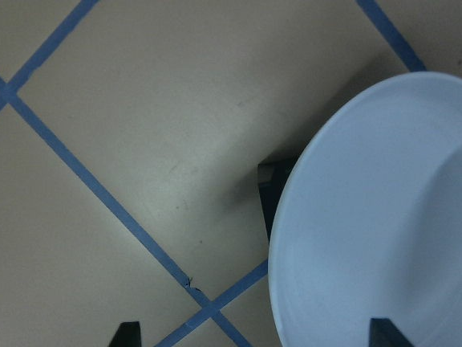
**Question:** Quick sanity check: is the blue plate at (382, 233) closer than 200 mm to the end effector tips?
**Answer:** Yes

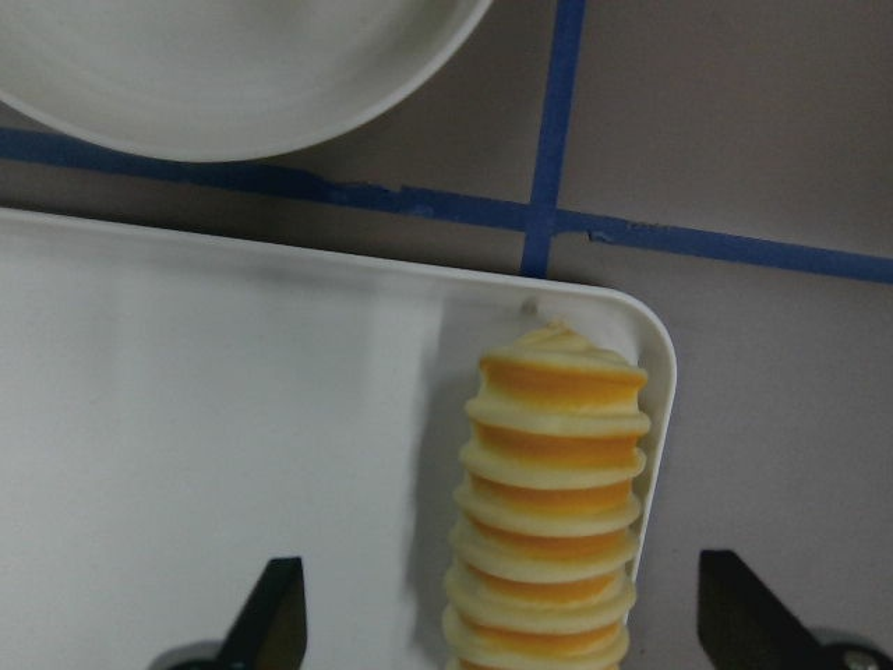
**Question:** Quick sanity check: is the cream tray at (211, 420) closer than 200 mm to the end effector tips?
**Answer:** Yes

